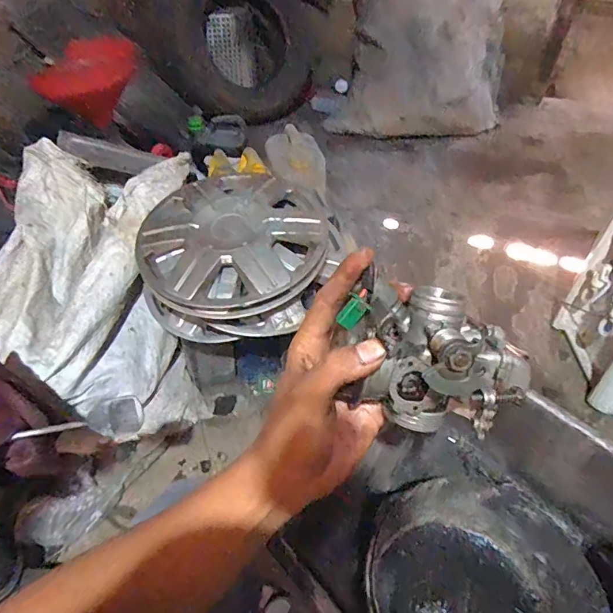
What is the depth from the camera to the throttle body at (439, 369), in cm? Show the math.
Opposite edges: (357, 386), (528, 386)
Physical size across the view ≈ 10.6 cm
Size in the image = 528 − 357 = 171 px
Focal length ≈ 460 px
Depth = focal length × physical size ÷ size in the image = 460 × 10.6 ÷ 171 = 28.5 cm
